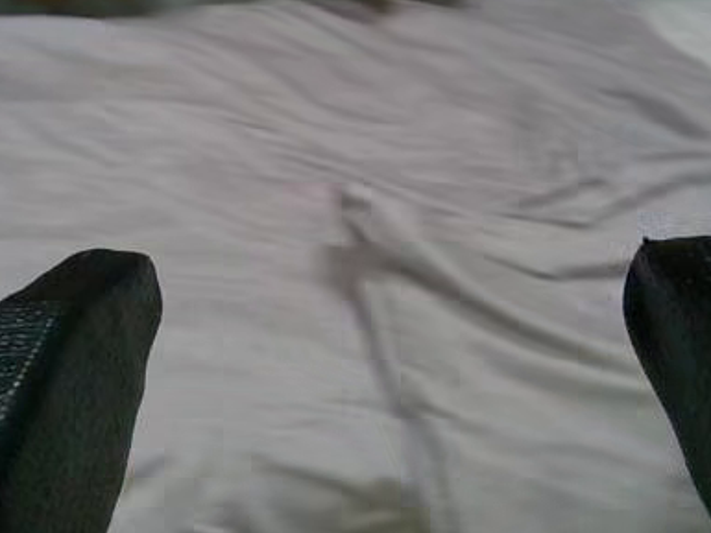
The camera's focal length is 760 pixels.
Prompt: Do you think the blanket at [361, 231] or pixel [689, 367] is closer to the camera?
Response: pixel [689, 367]

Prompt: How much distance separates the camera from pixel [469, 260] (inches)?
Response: around 22.4 in

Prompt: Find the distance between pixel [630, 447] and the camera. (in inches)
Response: around 18.6 in

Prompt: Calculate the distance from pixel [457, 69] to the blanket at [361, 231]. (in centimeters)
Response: around 50.8 cm

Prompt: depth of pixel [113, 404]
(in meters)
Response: around 0.086 m

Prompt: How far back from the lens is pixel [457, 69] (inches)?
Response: around 39.7 in

